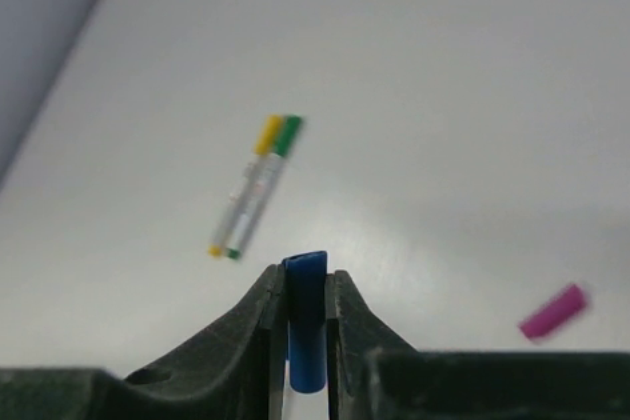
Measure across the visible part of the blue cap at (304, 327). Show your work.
Real size ~ 4.1 cm
Edge pixels: (304, 253), (304, 392)
Size in the image = 392 - 253 = 139 px
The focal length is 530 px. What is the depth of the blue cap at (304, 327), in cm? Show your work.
Distance from the camera = focal length * real size / size in the image = 530 * 4.1 / 139 = 15.6 cm
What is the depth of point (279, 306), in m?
0.115
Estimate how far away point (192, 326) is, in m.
0.439
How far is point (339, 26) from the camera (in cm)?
50.8
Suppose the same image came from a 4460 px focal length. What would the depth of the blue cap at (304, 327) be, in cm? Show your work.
Distance from the camera = focal length * real size / size in the image = 4460 * 4.1 / 139 = 131.6 cm
